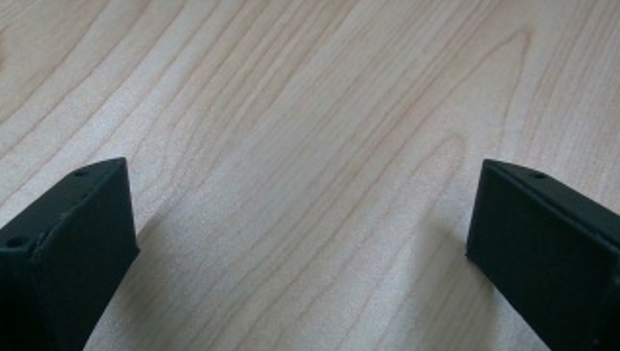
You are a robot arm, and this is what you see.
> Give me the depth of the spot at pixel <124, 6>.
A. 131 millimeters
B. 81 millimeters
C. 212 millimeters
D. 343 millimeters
A. 131 millimeters
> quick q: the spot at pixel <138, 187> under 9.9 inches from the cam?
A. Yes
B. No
A. Yes
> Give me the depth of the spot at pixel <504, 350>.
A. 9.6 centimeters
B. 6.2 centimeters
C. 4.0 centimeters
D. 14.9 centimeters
A. 9.6 centimeters
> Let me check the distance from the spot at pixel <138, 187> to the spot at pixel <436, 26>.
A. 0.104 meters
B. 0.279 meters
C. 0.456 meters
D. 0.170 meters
A. 0.104 meters
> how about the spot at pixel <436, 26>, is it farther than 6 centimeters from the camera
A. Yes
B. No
A. Yes
